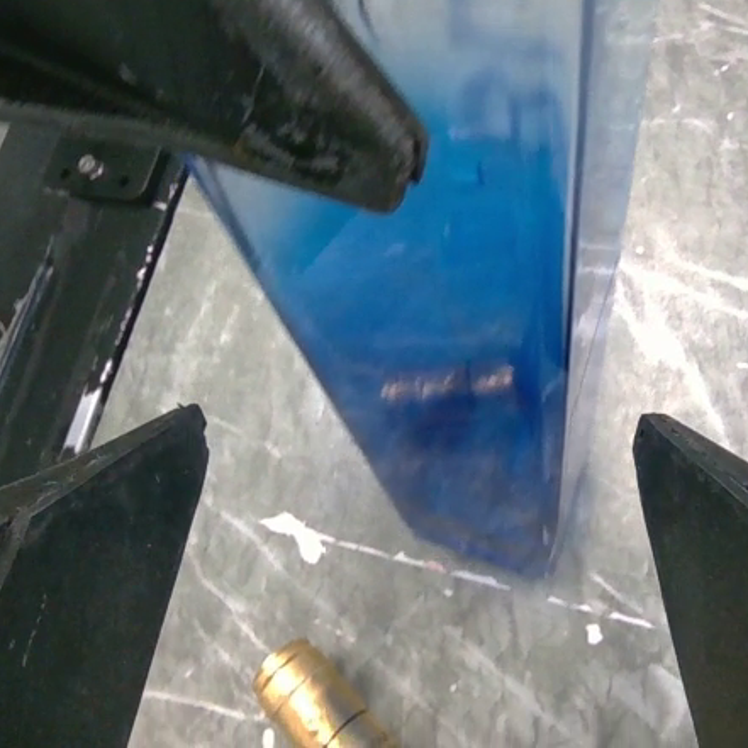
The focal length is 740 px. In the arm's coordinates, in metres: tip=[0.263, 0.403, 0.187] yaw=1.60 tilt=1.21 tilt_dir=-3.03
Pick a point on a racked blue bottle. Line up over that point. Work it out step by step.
Racked blue bottle: pixel (418, 294)
Going straight down, the gripper lands at: (520, 514)
Offset right in the image ~ 0.009 m, after correcting for the viewing angle (in raw pixels, the point is left of the landing spot)
Offset up in the image ~ 0.014 m
Image right, in the arm's axes = (cos(yaw), sin(yaw)) = (cos(1.60), sin(1.60)) = (-0.029, 1.000)
Image up, in the arm's axes = (-sin(yaw), cos(yaw)) = (-1.000, -0.029)
Move = offset right * image right + offset up * image up = 0.009 * (-0.029, 1.000) + 0.014 * (-1.000, -0.029) = (-0.014, 0.009) m
Goal = tip + move = (0.263, 0.403) + (-0.014, 0.009) = (0.249, 0.412) m
Length of the move = sqrt((-0.014)**2 + 0.009**2) = 0.017 m
Lined up already (within 0.02 m)? 0.017 < 0.02, so yes
